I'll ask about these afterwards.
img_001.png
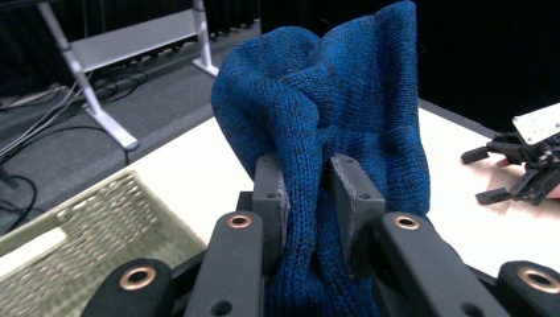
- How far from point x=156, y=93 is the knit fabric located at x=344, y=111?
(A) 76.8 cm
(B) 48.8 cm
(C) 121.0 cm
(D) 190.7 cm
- (D) 190.7 cm
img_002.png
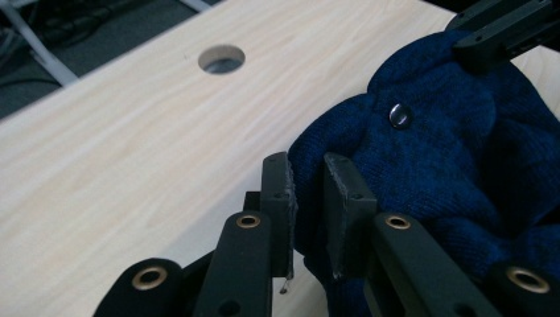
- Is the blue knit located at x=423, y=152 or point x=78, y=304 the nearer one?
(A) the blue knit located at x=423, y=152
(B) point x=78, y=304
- (A) the blue knit located at x=423, y=152
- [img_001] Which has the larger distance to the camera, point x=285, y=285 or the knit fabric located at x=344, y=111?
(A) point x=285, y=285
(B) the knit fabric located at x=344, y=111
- (B) the knit fabric located at x=344, y=111
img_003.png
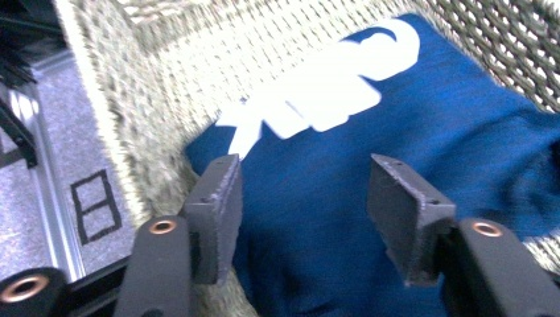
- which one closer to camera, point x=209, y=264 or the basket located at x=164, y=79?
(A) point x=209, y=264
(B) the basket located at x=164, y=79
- (A) point x=209, y=264
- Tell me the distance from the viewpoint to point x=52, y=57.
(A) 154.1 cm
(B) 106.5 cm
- (B) 106.5 cm
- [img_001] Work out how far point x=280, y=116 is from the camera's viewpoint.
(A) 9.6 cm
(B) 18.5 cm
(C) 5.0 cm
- (A) 9.6 cm
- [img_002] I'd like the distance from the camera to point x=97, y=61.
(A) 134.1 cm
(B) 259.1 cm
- (A) 134.1 cm
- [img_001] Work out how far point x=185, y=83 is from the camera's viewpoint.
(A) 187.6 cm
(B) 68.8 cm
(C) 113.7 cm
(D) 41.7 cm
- (A) 187.6 cm
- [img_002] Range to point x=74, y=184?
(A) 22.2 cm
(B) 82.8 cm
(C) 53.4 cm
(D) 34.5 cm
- (A) 22.2 cm
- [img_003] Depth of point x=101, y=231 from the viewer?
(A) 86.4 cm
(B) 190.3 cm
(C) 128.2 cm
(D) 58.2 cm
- (A) 86.4 cm
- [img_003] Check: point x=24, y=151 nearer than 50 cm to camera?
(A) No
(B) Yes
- (A) No
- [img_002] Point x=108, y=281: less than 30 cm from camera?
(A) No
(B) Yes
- (B) Yes
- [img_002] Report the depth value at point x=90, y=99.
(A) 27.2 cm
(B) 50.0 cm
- (A) 27.2 cm
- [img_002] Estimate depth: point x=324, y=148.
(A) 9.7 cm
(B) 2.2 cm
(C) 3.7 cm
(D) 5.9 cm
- (A) 9.7 cm
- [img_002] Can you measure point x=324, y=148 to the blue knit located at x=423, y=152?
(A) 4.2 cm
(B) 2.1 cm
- (A) 4.2 cm
